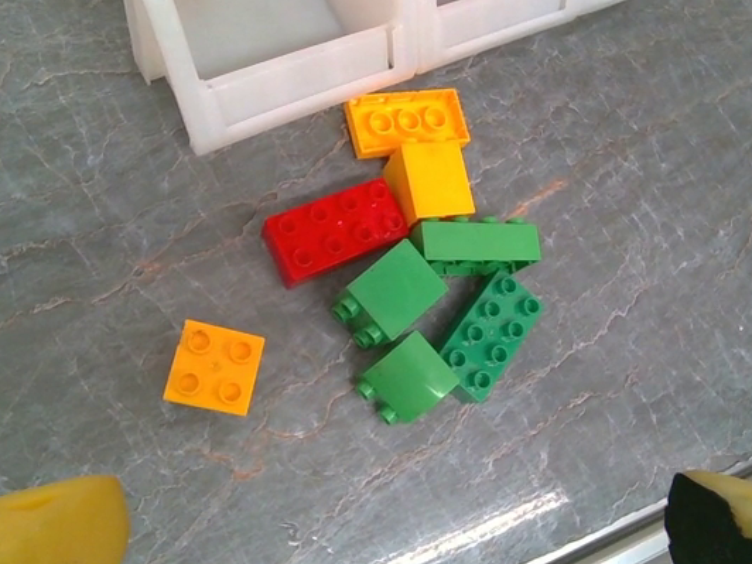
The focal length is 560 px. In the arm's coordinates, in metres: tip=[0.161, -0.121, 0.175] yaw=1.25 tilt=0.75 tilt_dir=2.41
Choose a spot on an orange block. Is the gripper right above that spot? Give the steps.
Orange block: at (216, 358)
Spot straight below the gripper: (265, 454)
Offset right in the image ≈ -0.024 m
Offset up in the image ≈ 0.038 m
Image right, in the arm's axes = (cos(yaw), sin(yaw)) = (cos(1.25), sin(1.25)) = (0.315, 0.949)
Image up, in the arm's axes = (-sin(yaw), cos(yaw)) = (-0.949, 0.315)
Move = offset right * image right + offset up * image up = -0.024 * (0.315, 0.949) + 0.038 * (-0.949, 0.315) = (-0.044, -0.011) m
New position = tip + move = (0.161, -0.121) + (-0.044, -0.011) = (0.117, -0.132) m
Length of the move = sqrt((-0.044)^2 + (-0.011)^2) = 0.045 m
Lined up (within 0.02 m)? 0.045 >= 0.02, so no
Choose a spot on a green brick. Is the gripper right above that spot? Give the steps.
Green brick: at (399, 287)
Spot straight below the gripper: (265, 454)
Offset right in the image ≈ 0.053 m
Offset up in the image ≈ 0.072 m
Image right, in the arm's axes = (cos(yaw), sin(yaw)) = (cos(1.25), sin(1.25)) = (0.315, 0.949)
Image up, in the arm's axes = (-sin(yaw), cos(yaw)) = (-0.949, 0.315)
Move = offset right * image right + offset up * image up = 0.053 * (0.315, 0.949) + 0.072 * (-0.949, 0.315) = (-0.052, 0.073) m
New position = tip + move = (0.161, -0.121) + (-0.052, 0.073) = (0.109, -0.048) m
Length of the move = sqrt((-0.052)^2 + 0.073^2) = 0.090 m
Lined up (within 0.02 m)? 0.090 >= 0.02, so no
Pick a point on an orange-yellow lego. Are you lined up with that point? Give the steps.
Orange-yellow lego: at (383, 120)
Spot straight below the gripper: (265, 454)
Offset right in the image ≈ 0.054 m
Offset up in the image ≈ 0.168 m
Image right, in the arm's axes = (cos(yaw), sin(yaw)) = (cos(1.25), sin(1.25)) = (0.315, 0.949)
Image up, in the arm's axes = (-sin(yaw), cos(yaw)) = (-0.949, 0.315)
Move = offset right * image right + offset up * image up = 0.054 * (0.315, 0.949) + 0.168 * (-0.949, 0.315) = (-0.142, 0.104) m
New position = tip + move = (0.161, -0.121) + (-0.142, 0.104) = (0.019, -0.017) m
Length of the move = sqrt((-0.142)^2 + 0.104^2) = 0.176 m
Lined up (within 0.02 m)? 0.176 >= 0.02, so no
